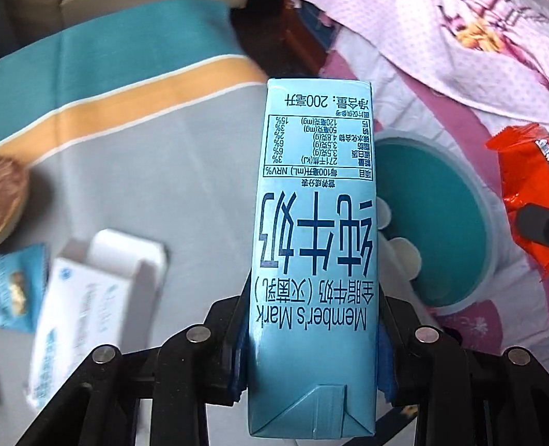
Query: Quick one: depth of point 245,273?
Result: Its depth is about 22.2 centimetres.
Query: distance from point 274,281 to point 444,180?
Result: They're about 40.1 centimetres apart.
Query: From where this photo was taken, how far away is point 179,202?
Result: I'd say 23.5 centimetres.
